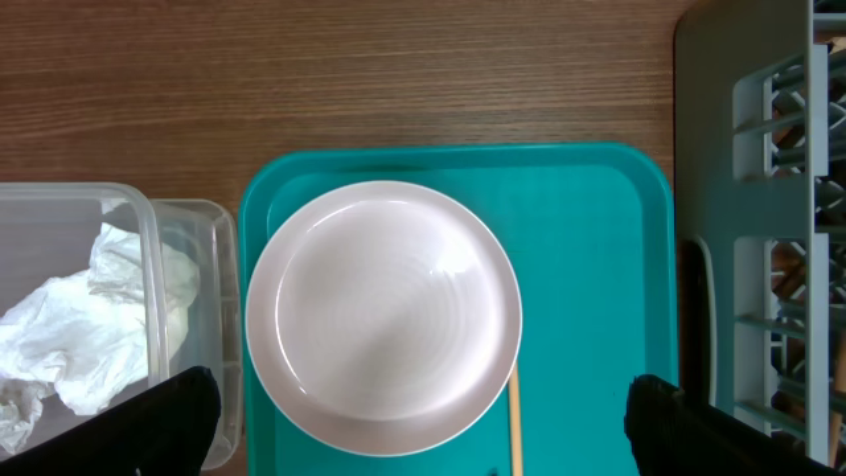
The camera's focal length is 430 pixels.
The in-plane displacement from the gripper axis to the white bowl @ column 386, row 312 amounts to 27 mm left and 110 mm down.
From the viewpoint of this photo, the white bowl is 307 mm away.
